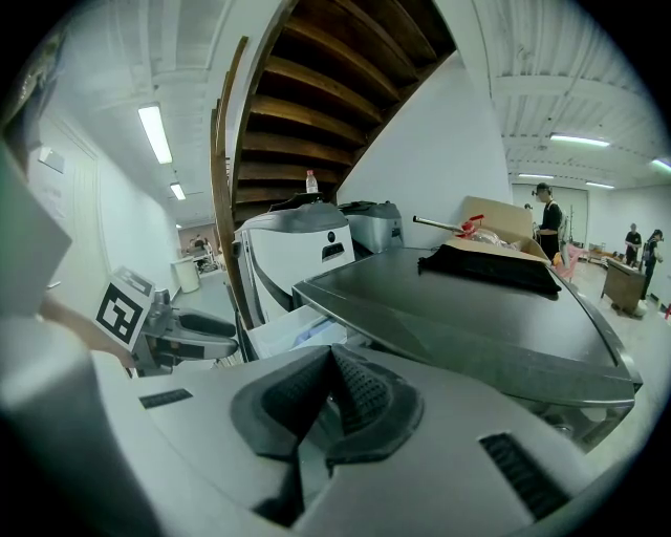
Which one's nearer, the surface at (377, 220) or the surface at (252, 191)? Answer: surface at (377, 220)
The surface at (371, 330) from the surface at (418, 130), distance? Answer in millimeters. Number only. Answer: 1699
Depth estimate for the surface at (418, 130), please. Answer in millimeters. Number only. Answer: 1050
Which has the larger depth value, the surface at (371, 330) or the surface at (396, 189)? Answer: surface at (396, 189)
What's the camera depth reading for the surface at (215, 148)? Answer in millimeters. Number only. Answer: 1047
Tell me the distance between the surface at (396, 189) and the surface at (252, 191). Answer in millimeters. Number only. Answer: 1423
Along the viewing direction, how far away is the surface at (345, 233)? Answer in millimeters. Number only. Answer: 821
